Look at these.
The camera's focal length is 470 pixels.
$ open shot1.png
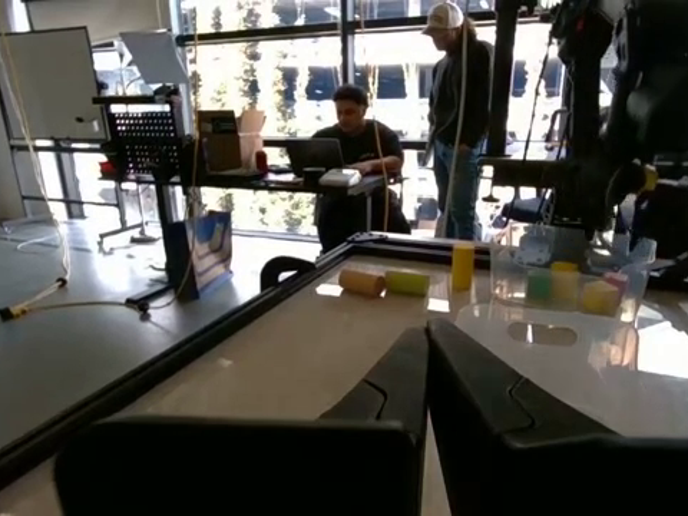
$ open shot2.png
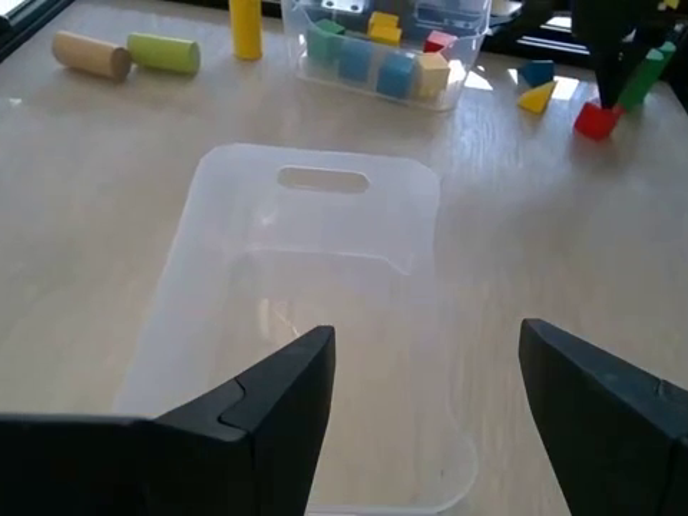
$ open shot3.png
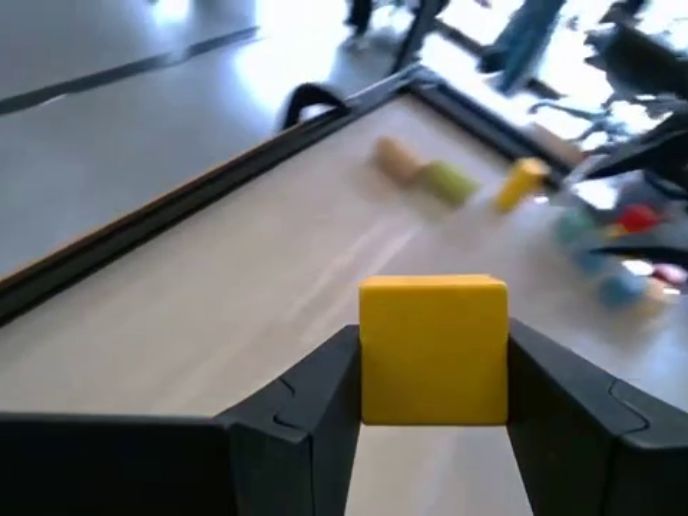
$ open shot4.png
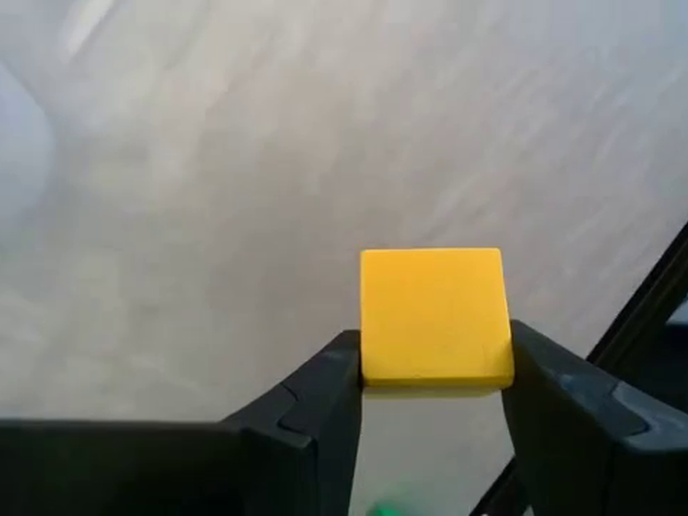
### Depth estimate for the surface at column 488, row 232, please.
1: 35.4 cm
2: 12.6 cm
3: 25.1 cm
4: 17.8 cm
4

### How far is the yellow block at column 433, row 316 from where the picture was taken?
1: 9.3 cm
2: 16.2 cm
1

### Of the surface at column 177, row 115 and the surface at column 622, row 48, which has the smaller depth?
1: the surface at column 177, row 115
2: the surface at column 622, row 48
1

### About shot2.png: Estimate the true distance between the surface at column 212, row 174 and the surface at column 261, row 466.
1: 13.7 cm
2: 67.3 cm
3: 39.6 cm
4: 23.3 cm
4

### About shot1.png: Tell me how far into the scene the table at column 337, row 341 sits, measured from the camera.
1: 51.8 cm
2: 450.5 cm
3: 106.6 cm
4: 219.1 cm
1

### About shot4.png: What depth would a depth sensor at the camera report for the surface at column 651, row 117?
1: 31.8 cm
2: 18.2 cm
2

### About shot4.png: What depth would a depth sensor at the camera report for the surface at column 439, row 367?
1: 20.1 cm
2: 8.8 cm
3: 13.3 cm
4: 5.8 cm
2

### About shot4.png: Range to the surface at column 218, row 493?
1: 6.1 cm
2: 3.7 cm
2

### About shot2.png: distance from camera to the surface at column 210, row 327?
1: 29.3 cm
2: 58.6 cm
1

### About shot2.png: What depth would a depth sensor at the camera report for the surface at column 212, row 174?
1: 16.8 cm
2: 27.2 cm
2

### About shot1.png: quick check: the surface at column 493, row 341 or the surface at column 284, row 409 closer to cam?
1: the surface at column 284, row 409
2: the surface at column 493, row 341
1

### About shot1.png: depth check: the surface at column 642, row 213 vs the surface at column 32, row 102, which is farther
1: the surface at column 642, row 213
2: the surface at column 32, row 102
2

